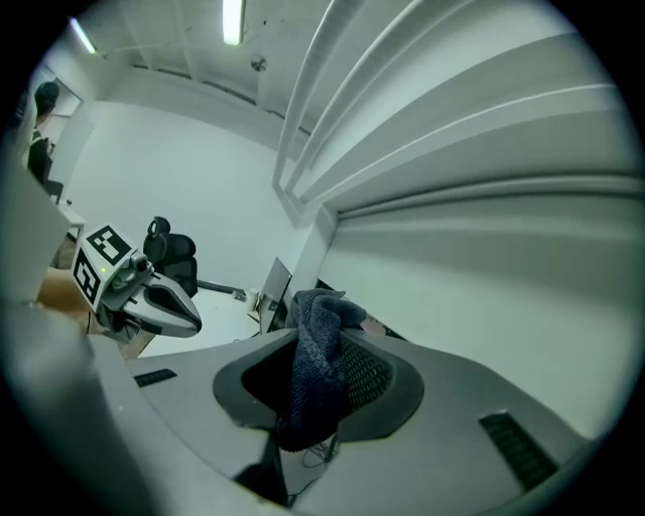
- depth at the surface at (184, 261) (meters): 0.85
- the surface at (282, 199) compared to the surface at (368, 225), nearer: surface at (368, 225)
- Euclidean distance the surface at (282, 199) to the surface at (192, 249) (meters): 1.34
